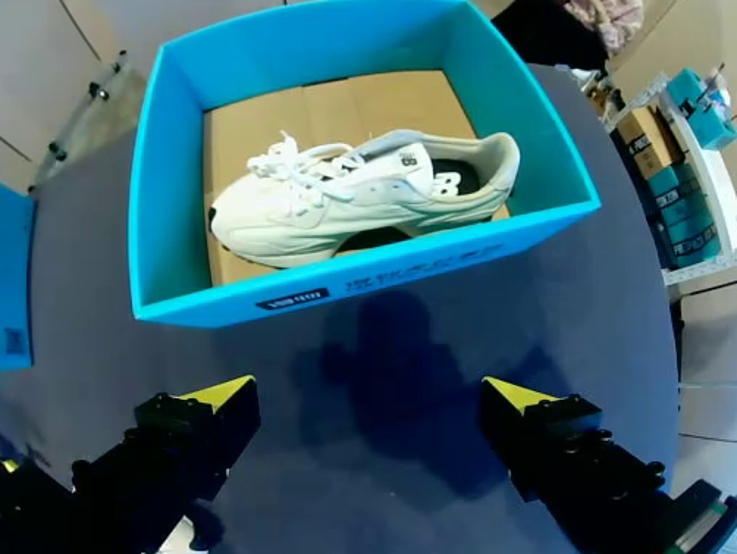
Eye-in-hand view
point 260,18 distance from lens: 9.0in
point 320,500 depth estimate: 10.8in
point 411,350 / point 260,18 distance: 15.6in
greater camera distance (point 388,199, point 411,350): point 411,350
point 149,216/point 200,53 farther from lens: point 200,53
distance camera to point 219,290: 6.8in
